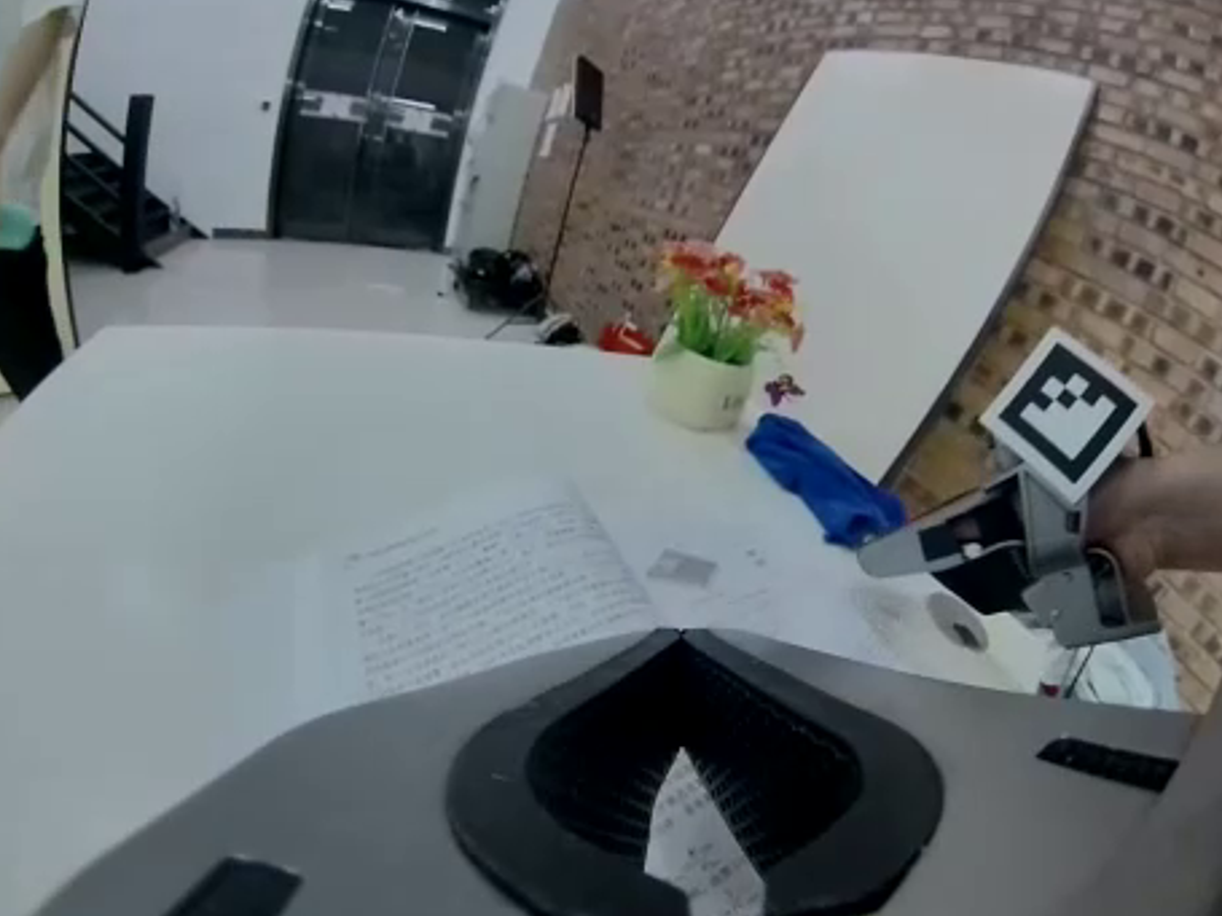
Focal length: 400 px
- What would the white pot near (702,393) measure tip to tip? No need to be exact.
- 11 centimeters
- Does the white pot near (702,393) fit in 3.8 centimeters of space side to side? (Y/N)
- N
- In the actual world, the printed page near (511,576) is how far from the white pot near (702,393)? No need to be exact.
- 27 centimeters
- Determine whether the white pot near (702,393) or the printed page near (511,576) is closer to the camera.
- the printed page
